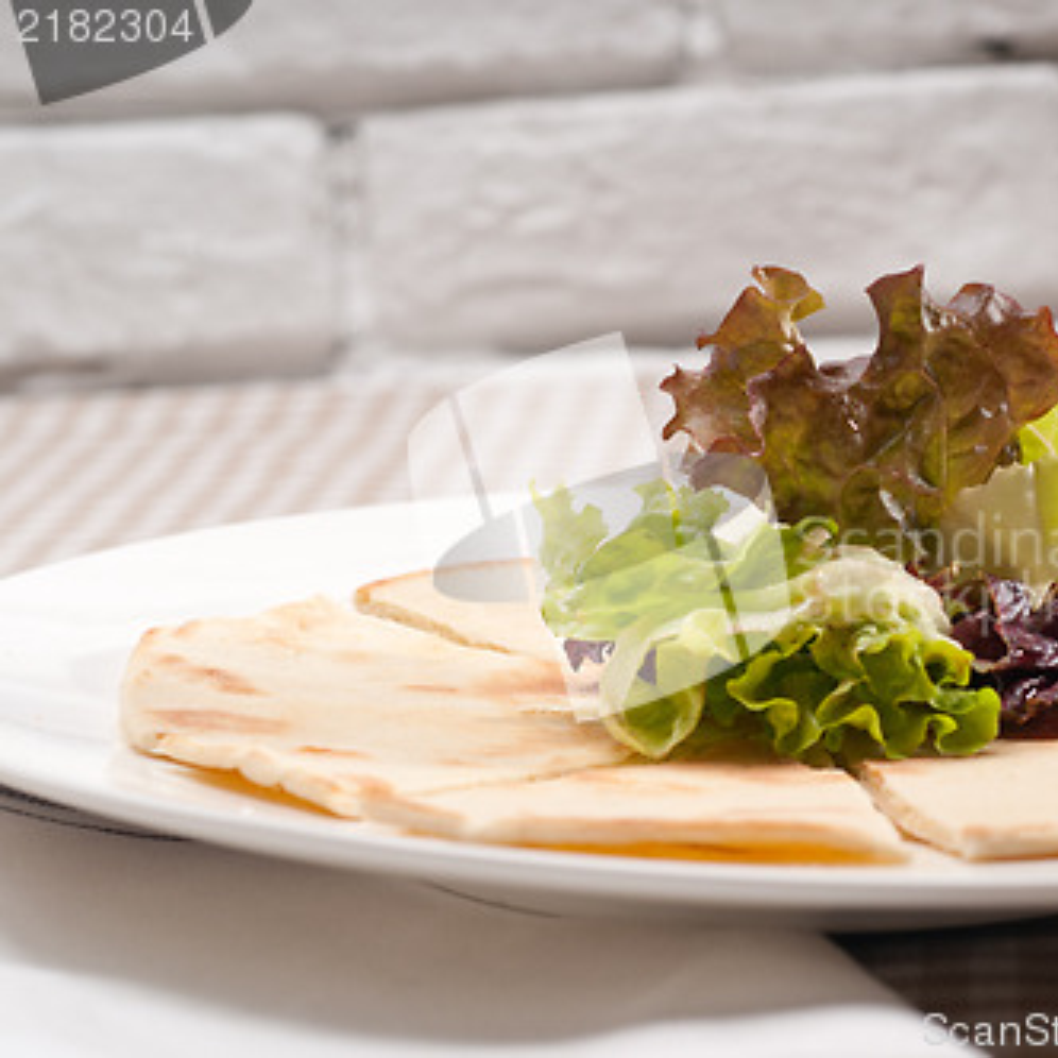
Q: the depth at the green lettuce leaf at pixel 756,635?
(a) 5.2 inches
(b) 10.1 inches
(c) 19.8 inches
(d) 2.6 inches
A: (c) 19.8 inches
